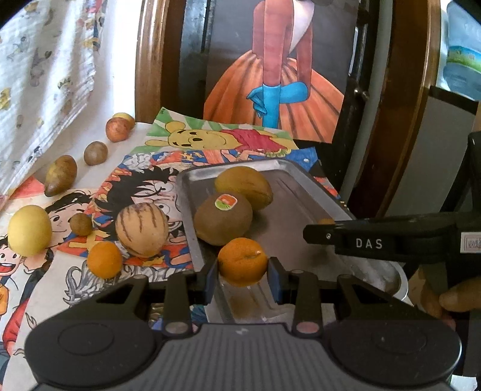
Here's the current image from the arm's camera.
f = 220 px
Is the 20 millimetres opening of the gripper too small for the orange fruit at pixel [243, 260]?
Yes
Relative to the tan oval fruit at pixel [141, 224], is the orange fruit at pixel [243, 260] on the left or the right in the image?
right
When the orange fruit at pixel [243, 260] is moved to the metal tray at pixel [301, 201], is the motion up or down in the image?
up
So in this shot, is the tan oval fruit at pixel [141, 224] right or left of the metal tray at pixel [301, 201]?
left
